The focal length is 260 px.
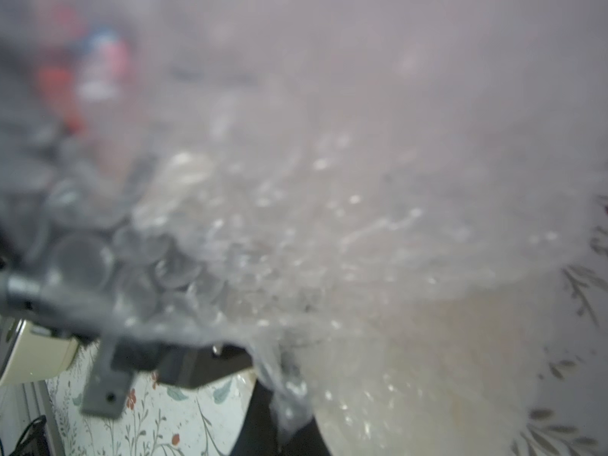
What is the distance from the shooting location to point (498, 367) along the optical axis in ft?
0.41

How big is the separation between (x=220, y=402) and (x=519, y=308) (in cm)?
19.9

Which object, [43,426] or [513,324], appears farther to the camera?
[43,426]

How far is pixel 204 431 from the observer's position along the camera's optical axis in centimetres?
19.8

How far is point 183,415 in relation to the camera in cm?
21.3

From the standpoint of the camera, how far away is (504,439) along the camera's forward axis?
0.390 ft

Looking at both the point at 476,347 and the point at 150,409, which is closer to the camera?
the point at 476,347

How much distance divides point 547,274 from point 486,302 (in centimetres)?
2.5

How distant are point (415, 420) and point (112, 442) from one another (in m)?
0.31

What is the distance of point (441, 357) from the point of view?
135 mm

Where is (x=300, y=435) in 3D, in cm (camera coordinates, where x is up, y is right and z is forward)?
(-4.6, -0.1, 6.1)

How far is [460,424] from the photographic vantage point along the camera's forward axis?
127 millimetres

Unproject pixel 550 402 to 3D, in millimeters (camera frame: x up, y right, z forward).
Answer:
(-66, 99, 115)

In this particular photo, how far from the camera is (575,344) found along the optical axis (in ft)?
0.38

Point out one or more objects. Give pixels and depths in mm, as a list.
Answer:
- round cream dinner plate [410,375]: 140 mm

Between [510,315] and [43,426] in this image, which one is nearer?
[510,315]

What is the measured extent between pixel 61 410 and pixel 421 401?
46.9cm

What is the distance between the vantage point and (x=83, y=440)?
0.929 feet
